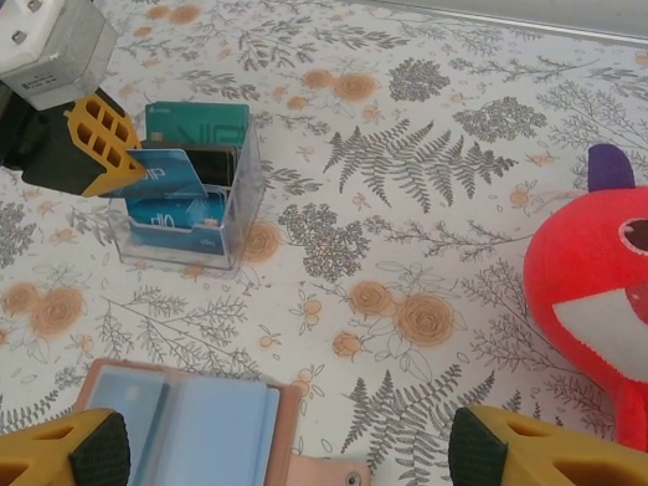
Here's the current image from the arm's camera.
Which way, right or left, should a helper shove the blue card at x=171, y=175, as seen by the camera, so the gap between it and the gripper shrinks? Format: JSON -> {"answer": "right"}
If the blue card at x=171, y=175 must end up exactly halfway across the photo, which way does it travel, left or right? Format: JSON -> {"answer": "right"}
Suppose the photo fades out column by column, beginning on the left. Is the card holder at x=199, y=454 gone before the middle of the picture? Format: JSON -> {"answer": "yes"}
